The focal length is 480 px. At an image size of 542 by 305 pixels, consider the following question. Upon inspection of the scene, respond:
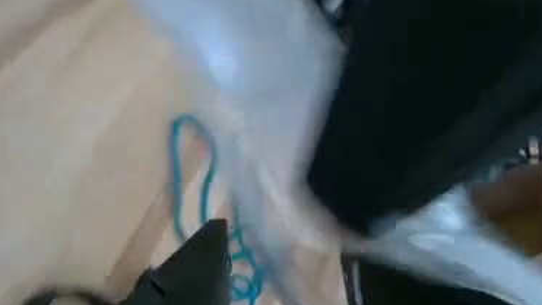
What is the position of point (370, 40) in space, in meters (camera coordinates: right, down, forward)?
(0.014, -0.016, 0.069)

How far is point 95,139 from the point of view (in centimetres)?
21.1

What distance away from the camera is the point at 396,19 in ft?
0.219

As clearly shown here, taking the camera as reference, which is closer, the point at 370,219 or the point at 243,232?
the point at 370,219

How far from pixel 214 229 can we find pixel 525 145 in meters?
0.057

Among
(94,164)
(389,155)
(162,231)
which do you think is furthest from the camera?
(162,231)

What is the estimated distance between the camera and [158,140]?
0.245m

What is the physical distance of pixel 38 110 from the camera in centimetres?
18.9

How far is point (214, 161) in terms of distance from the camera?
28.2cm

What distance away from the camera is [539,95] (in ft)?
0.212

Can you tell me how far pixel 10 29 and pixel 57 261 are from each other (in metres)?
0.095

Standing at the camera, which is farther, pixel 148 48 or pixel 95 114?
pixel 148 48

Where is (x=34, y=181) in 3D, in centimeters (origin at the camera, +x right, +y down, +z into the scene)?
(-9.4, 1.2, 18.4)

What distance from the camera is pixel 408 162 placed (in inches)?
2.56

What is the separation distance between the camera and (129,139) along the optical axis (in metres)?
0.228

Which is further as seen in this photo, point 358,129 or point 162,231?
point 162,231

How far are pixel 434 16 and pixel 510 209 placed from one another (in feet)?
1.455

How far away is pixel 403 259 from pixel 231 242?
0.697ft

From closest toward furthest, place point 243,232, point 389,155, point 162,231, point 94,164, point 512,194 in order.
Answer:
point 389,155 → point 94,164 → point 162,231 → point 243,232 → point 512,194

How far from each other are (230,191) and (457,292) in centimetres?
22.5

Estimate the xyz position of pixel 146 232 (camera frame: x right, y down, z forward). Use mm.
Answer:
(-62, 40, 231)

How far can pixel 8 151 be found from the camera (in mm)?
176
